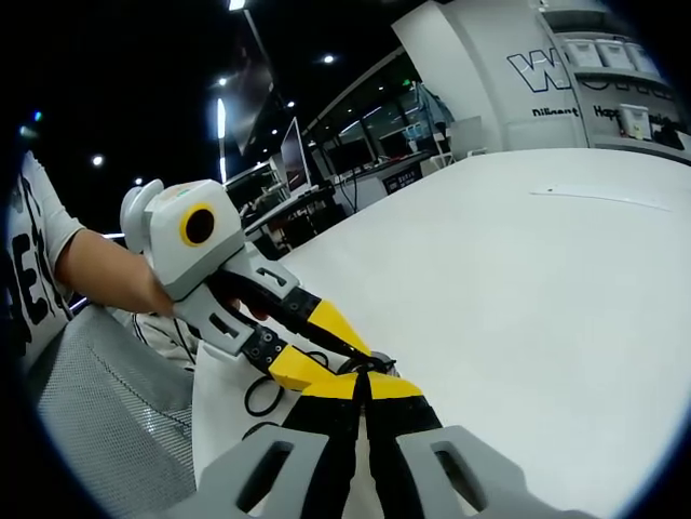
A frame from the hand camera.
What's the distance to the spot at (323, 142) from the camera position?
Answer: 172.2 in
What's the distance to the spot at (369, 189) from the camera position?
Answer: 81.4 in
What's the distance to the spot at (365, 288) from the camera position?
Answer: 10.3 in
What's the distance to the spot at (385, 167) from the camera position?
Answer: 80.4 in
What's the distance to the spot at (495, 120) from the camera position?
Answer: 60.5 in
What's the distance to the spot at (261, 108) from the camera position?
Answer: 20.3 in
